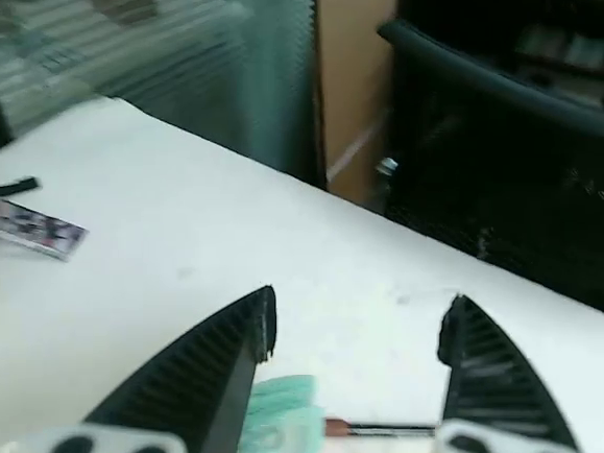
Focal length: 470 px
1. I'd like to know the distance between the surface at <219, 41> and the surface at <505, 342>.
1015 millimeters
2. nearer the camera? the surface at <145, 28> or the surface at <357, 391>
The surface at <357, 391>
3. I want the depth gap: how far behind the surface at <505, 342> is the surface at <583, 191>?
448 millimeters
